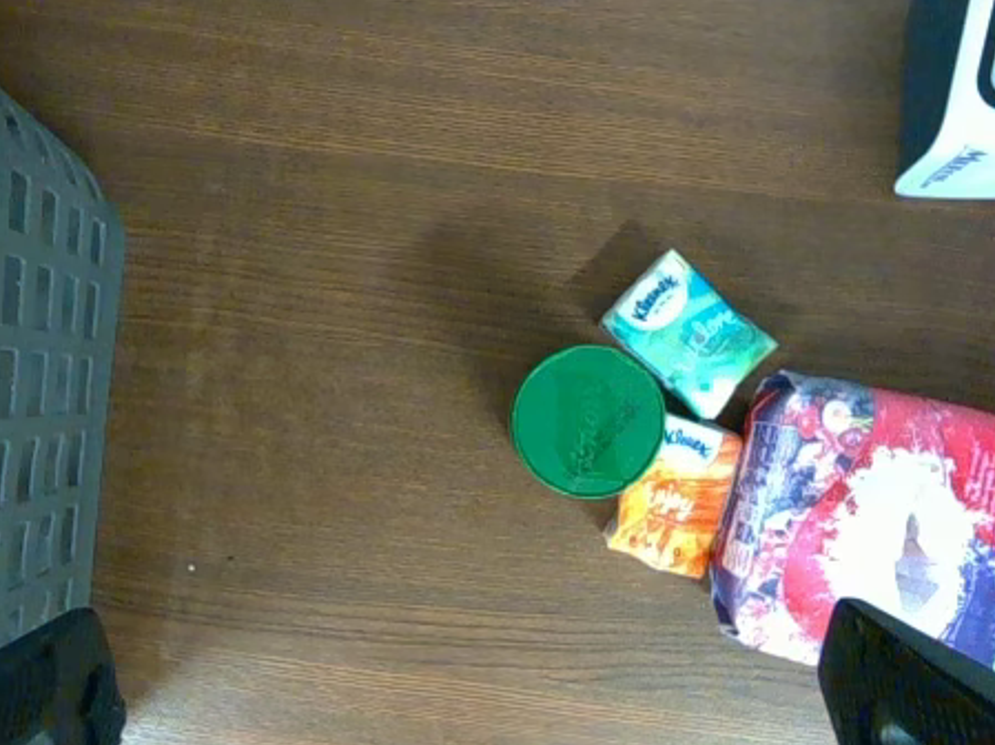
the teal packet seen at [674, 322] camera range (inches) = 14
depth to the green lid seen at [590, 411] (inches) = 12
